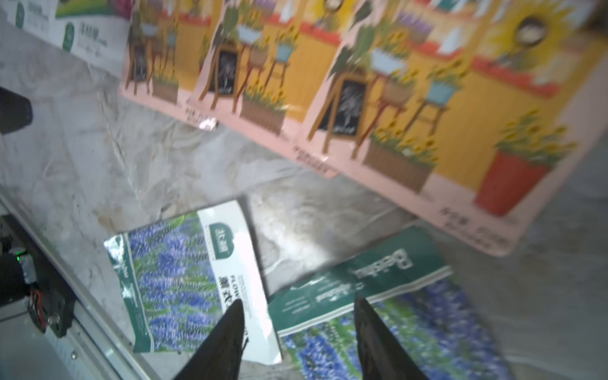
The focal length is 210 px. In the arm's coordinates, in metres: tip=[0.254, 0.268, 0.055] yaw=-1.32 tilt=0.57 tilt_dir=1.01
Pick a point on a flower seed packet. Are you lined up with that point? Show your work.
Flower seed packet: at (184, 264)
Spot straight below the gripper: (324, 277)
Gap right in the image ≈ -0.126 m
Gap up in the image ≈ -0.015 m (measured in the arm's xy plane; from this camera angle, the point appears above the landing spot)
Image right, in the arm's axes = (cos(yaw), sin(yaw)) = (cos(-1.32), sin(-1.32)) = (0.248, -0.969)
Image up, in the arm's axes = (-sin(yaw), cos(yaw)) = (0.969, 0.248)
Move = gap right × image right + gap up × image up = -0.126 × (0.248, -0.969) + (-0.015) × (0.969, 0.248) = (-0.046, 0.118) m
New position = tip + move = (0.254, 0.268) + (-0.046, 0.118) = (0.208, 0.386) m
Length of the move = √((-0.046)² + 0.118²) = 0.127 m
Lined up (within 0.02 m)? 0.127 ≥ 0.02, so no
